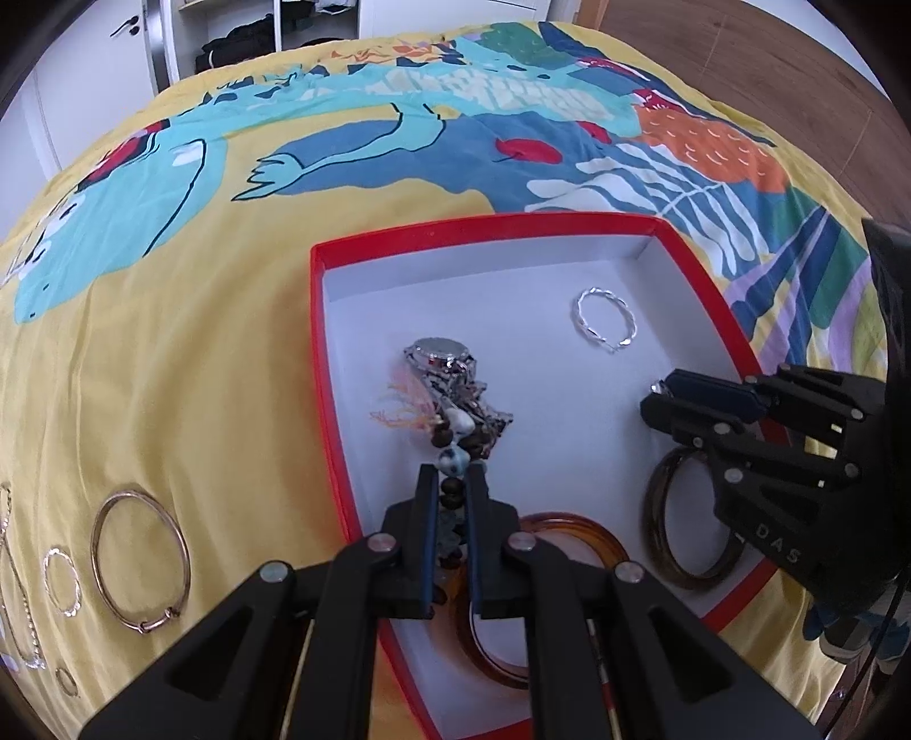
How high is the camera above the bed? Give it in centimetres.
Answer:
Roughly 13 cm.
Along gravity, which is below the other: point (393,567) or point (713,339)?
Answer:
Point (713,339).
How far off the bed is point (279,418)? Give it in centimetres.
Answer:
Roughly 0 cm.
